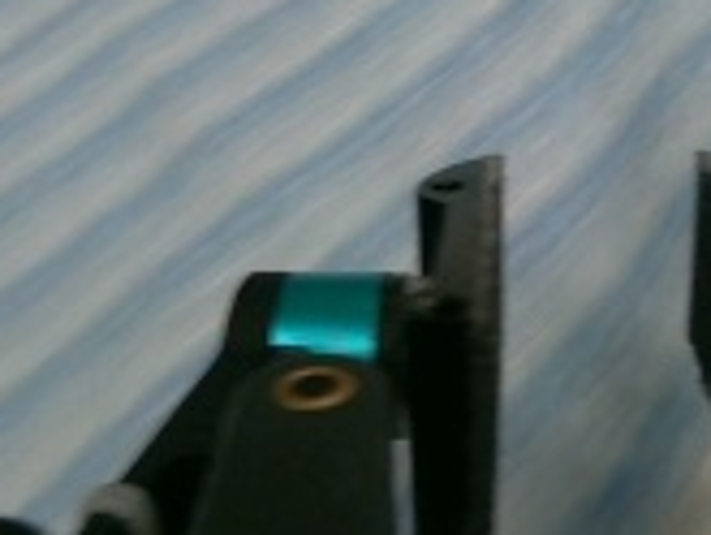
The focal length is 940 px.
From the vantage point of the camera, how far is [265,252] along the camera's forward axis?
0.535 feet

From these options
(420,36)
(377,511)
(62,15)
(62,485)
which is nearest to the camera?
(377,511)

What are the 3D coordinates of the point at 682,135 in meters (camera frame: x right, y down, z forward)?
(0.056, -0.022, 0.154)

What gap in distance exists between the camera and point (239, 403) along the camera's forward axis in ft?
0.227

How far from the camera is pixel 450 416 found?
75 millimetres

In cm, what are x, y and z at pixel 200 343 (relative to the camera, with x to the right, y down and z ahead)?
(-2.4, 1.2, 15.6)

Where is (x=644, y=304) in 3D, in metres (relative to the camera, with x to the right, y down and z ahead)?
(0.044, 0.006, 0.139)

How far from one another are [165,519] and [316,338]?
0.057 ft

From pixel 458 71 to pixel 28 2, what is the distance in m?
0.104

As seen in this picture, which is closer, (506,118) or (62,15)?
(506,118)

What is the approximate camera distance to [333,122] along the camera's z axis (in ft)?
0.576

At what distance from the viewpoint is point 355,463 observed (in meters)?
0.062

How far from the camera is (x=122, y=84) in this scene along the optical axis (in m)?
0.196

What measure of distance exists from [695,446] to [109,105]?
12.9cm

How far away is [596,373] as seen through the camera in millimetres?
135

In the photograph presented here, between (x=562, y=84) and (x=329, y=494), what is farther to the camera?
(x=562, y=84)

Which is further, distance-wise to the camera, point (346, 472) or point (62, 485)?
point (62, 485)

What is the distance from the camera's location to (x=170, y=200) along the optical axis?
0.175 meters

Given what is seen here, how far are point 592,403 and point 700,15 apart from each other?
0.268ft

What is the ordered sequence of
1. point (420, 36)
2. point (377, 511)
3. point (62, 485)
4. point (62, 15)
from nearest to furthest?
point (377, 511), point (62, 485), point (420, 36), point (62, 15)

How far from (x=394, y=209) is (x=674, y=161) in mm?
48

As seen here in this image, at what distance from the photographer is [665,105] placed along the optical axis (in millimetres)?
159

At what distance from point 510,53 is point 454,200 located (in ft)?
0.303
